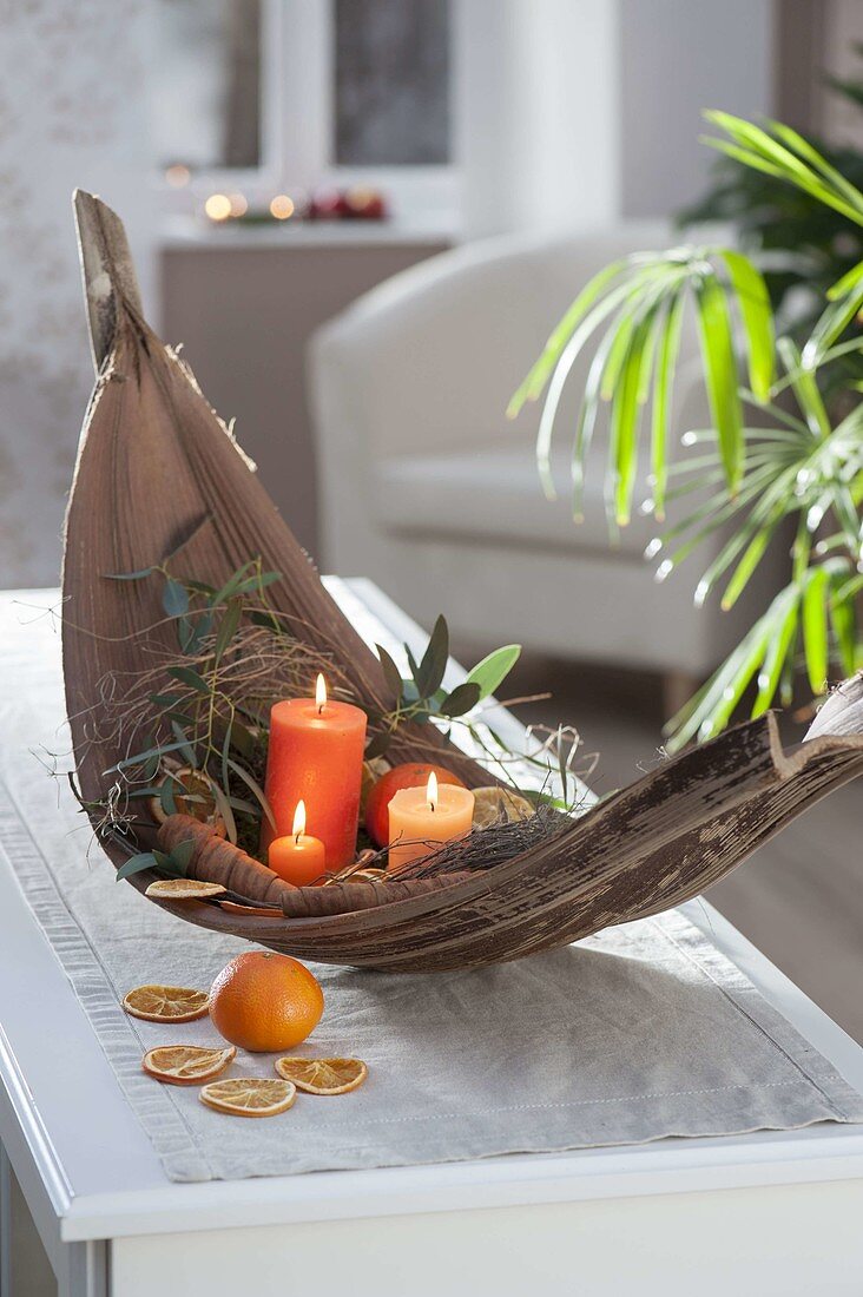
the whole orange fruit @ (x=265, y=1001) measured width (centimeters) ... 7
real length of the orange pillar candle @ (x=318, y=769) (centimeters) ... 12
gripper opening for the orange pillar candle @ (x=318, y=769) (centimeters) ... 6
